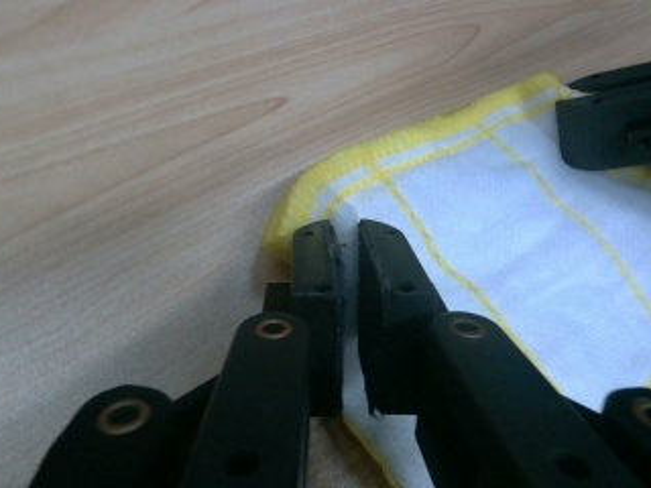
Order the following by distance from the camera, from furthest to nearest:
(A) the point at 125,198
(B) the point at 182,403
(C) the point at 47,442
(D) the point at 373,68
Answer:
(D) the point at 373,68, (A) the point at 125,198, (C) the point at 47,442, (B) the point at 182,403

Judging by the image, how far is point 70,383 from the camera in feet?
0.29

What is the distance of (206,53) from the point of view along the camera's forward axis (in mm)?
139

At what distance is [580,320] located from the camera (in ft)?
0.34

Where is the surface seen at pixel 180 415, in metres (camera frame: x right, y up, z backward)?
(-0.020, -0.024, -0.060)

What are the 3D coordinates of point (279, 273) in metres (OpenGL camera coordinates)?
(-0.011, -0.007, -0.106)

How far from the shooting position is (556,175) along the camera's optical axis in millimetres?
135

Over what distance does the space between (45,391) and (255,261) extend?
2.09 inches

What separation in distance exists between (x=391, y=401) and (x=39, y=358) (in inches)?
2.85

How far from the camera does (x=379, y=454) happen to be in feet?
0.27

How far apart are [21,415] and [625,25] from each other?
0.908ft

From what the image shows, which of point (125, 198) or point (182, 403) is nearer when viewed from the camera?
point (182, 403)

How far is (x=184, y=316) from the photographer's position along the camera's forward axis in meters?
0.10

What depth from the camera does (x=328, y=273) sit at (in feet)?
0.27

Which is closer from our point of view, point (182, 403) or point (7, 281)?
point (182, 403)

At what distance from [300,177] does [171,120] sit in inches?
1.65

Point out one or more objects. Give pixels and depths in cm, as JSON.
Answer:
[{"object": "cloth", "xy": [586, 245], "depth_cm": 11.9}]

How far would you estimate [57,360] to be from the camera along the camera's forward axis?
0.09 m
